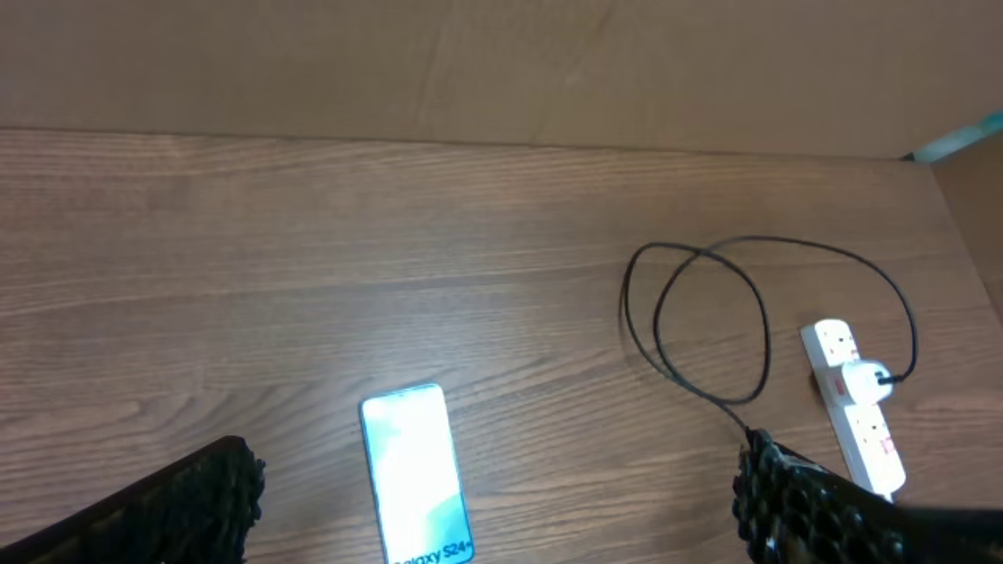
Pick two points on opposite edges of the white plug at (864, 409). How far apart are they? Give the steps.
True size ≈ 20.8 cm
Opposite edges: (833, 320), (893, 491)
Apparent size = √((893 − 833)² + (491 − 320)²) = 181 px
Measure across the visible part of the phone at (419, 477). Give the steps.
True size ≈ 7.5 cm
Opposite edges: (374, 486), (458, 471)
Apparent size = √((458 − 374)² + (486 − 471)²) = 85 px
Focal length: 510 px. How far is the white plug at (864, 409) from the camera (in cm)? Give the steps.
Depth = focal length × true size ÷ apparent size = 510 × 20.8 ÷ 181 = 58.6 cm
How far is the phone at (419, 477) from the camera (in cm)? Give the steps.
Depth = focal length × true size ÷ apparent size = 510 × 7.5 ÷ 85 = 45.0 cm
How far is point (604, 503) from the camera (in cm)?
50.6
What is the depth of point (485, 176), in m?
0.587
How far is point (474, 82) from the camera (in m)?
0.502
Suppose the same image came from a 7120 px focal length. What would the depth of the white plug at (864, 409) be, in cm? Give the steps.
Depth = focal length × true size ÷ apparent size = 7120 × 20.8 ÷ 181 = 818.2 cm
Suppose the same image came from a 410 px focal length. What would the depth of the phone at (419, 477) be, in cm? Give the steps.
Depth = focal length × true size ÷ apparent size = 410 × 7.5 ÷ 85 = 36.2 cm
